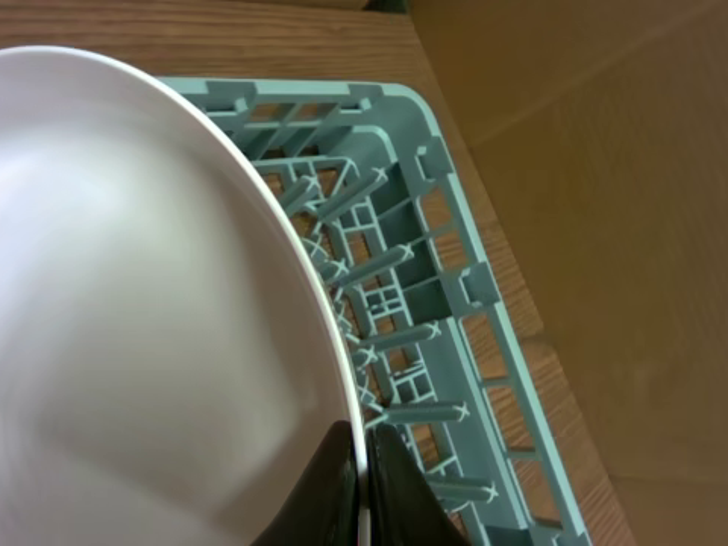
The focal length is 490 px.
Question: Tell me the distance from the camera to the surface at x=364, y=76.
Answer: About 18.2 inches

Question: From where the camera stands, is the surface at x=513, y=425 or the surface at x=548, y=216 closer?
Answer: The surface at x=513, y=425

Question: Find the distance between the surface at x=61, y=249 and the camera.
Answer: About 5.4 inches

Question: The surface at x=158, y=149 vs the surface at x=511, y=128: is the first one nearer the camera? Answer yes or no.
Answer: Yes

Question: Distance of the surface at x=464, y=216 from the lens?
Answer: About 13.1 inches

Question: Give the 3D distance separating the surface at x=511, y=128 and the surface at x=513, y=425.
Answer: About 10.9 inches

